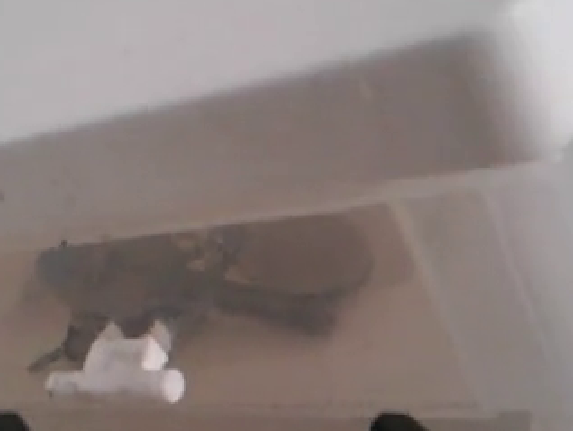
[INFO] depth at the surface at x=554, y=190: 0.127 meters.
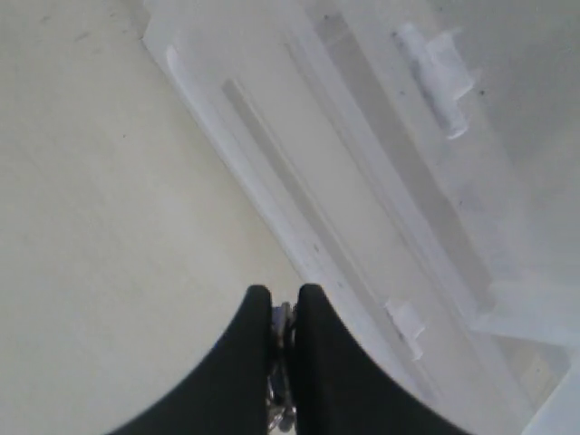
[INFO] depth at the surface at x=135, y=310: 0.240 meters.
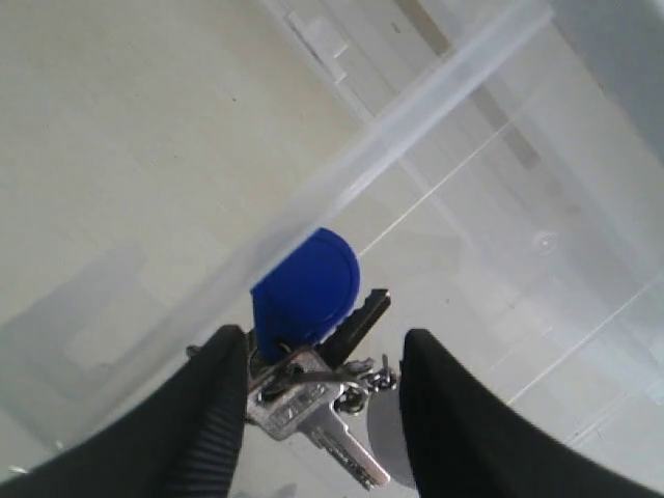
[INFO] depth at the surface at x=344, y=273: 0.141 meters.
